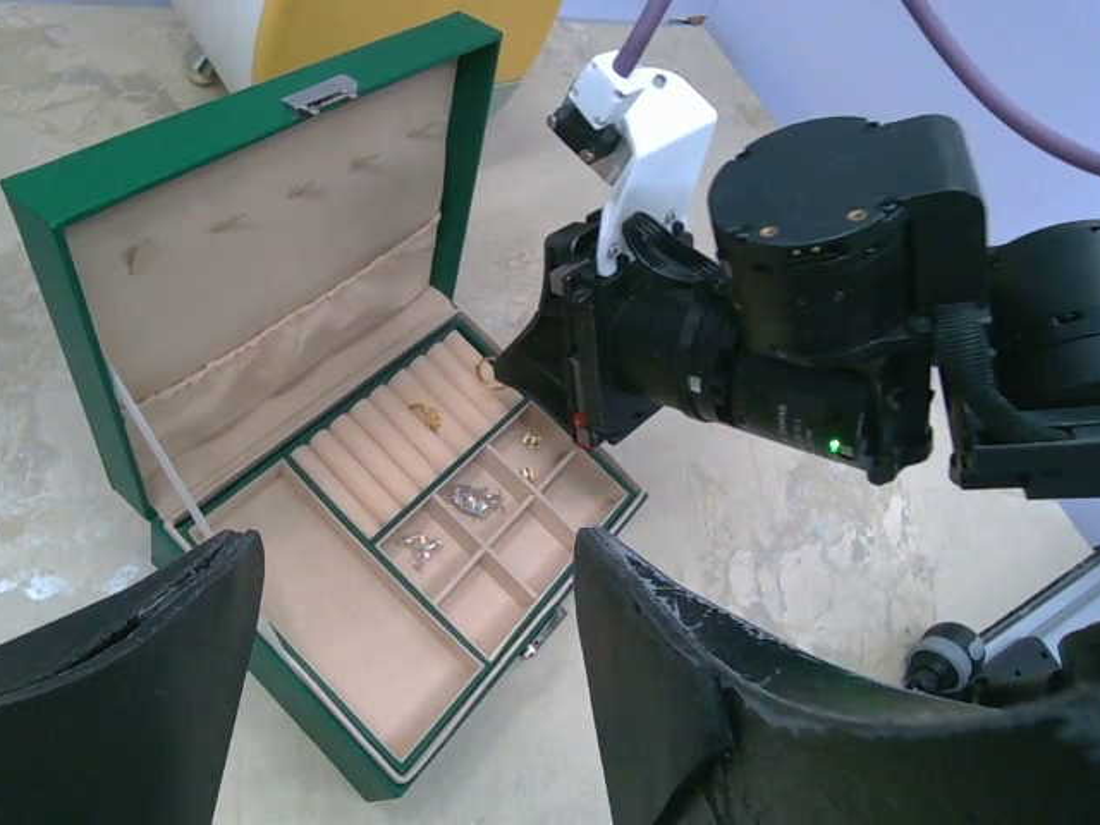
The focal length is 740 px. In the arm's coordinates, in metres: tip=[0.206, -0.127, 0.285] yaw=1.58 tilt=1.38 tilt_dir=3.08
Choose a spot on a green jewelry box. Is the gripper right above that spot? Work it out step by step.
Green jewelry box: at (243, 236)
Going straight down, the gripper lands at: (261, 735)
Offset right in the picture ≈ -0.048 m
Offset up in the picture ≈ 0.171 m
Picture right, in the arm's axes = (cos(yaw), sin(yaw)) = (cos(1.58), sin(1.58)) = (-0.009, 1.000)
Picture up, in the arm's axes = (-sin(yaw), cos(yaw)) = (-1.000, -0.009)
Move = offset right · picture right + offset up · picture up = -0.048 · (-0.009, 1.000) + 0.171 · (-1.000, -0.009) = (-0.171, -0.050) m
Goal = tip + move = (0.206, -0.127) + (-0.171, -0.050) = (0.035, -0.177) m
Length of the move = √((-0.171)² + (-0.050)²) = 0.178 m
Lined up (within 0.02 m)? 0.178 ≥ 0.02, so no
